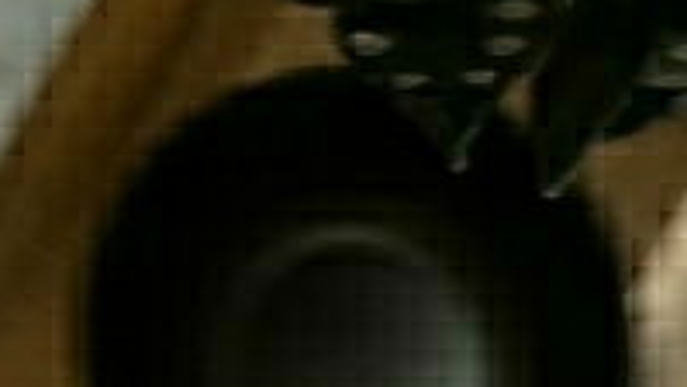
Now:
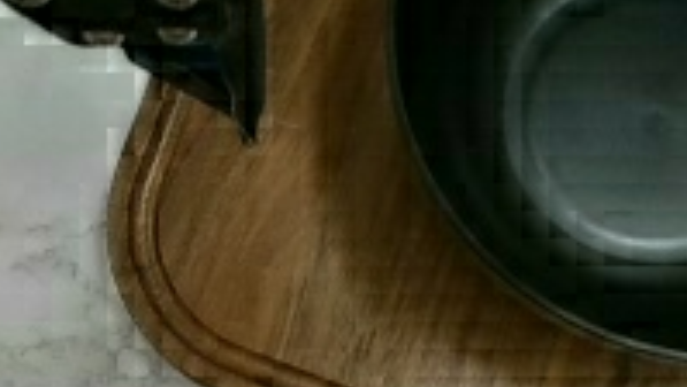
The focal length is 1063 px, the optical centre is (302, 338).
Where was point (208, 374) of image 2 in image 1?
out of view
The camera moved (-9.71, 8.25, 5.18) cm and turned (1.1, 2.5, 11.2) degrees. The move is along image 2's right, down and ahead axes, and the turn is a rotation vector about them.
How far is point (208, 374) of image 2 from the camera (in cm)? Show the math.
Match in image 1: out of view, so can't triangulate
Depth ≈ 32.1 cm
